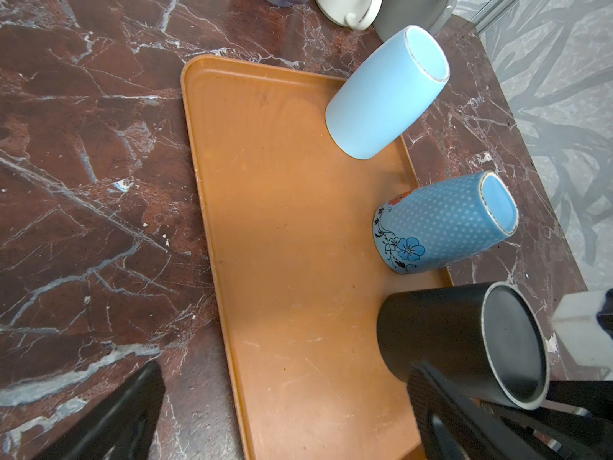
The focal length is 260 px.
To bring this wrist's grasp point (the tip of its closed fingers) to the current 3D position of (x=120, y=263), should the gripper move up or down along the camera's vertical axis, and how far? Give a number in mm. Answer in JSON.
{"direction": "up", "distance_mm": 29}

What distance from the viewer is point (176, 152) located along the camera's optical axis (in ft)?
0.697

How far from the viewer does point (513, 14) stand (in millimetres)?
640

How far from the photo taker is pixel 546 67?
1.989 feet

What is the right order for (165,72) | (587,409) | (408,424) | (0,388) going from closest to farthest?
(0,388)
(587,409)
(165,72)
(408,424)

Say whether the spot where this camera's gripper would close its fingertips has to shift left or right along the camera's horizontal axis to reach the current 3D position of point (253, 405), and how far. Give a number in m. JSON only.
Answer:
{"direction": "left", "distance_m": 0.032}

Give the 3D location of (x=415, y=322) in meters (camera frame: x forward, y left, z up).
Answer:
(0.231, -0.093, -0.074)

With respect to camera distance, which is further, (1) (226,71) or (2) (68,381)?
(1) (226,71)

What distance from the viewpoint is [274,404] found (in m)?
0.196

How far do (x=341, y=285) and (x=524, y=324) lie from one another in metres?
0.141

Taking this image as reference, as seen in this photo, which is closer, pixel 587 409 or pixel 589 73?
pixel 587 409

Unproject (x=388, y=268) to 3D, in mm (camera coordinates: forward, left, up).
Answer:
(291, -88, -39)

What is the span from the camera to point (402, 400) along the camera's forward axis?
254mm

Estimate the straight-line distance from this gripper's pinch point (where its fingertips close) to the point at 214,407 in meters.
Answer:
0.123

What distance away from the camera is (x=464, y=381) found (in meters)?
0.197

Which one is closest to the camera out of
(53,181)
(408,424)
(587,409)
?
(53,181)

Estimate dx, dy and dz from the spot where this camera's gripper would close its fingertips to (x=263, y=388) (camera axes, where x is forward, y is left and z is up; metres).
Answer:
(0.101, 0.025, -0.062)

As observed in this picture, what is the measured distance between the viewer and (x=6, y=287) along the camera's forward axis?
5.54 inches

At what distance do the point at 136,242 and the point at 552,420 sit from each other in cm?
30.8

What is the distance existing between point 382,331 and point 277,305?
10.9 centimetres

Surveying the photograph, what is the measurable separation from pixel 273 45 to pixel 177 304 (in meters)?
0.287

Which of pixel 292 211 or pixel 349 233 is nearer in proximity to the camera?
pixel 292 211

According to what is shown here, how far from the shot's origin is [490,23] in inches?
26.39

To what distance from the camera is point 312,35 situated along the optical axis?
0.342 metres

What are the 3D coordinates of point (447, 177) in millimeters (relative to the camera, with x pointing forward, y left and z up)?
(406, -210, 74)

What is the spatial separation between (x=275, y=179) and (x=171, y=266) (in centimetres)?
11.8

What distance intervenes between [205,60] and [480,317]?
0.996 feet
